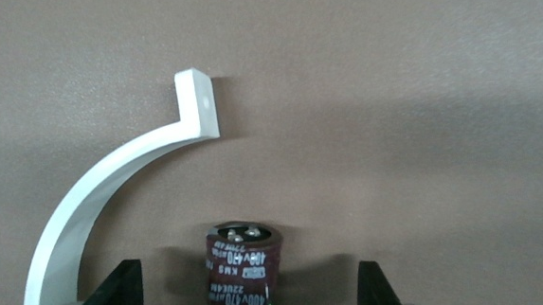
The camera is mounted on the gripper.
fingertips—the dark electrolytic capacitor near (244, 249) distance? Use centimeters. approximately 4.3 cm
